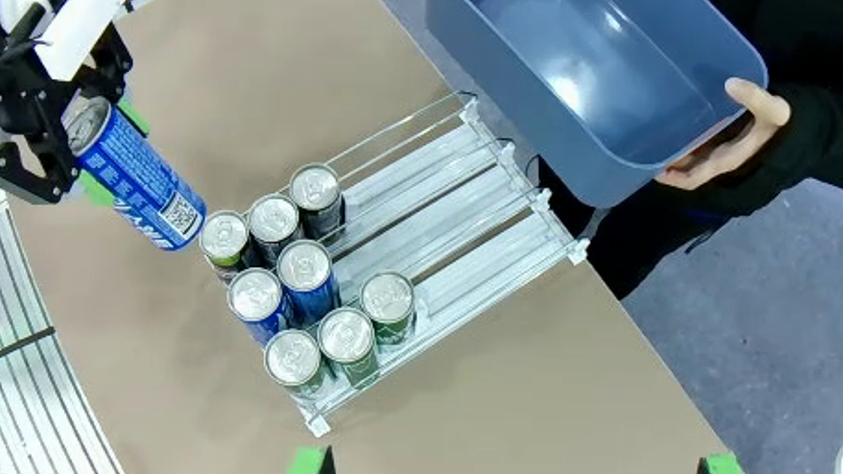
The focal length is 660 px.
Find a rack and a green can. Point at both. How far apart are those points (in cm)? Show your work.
Rack: at (443, 209), depth ≈ 79.3 cm
Green can: at (345, 331), depth ≈ 59.4 cm
Difference in the image plane ≈ 15.1 cm
Depth difference = 79.3 - 59.4 = 19.9 cm
Distance = √(difference in the image plane² + depth difference²) = √(15.1² + 19.9²) = 25.0 cm
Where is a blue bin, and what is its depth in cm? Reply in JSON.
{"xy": [567, 17], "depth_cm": 62.6}
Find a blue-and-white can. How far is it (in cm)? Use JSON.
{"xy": [161, 205], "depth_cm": 43.2}
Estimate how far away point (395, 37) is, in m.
0.868
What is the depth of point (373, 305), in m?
0.607
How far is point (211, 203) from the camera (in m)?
0.760
